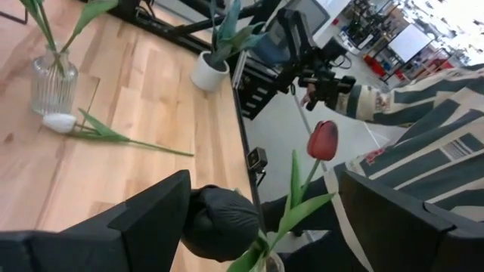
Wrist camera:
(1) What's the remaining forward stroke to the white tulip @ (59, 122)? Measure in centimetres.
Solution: 29.2 centimetres
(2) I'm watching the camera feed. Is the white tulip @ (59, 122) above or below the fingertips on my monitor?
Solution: above
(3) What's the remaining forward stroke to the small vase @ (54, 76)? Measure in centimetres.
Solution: 29.7 centimetres
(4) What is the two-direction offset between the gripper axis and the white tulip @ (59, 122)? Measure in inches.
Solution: left 12.6 inches / down 2.3 inches
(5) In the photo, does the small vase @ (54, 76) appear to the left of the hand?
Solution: yes
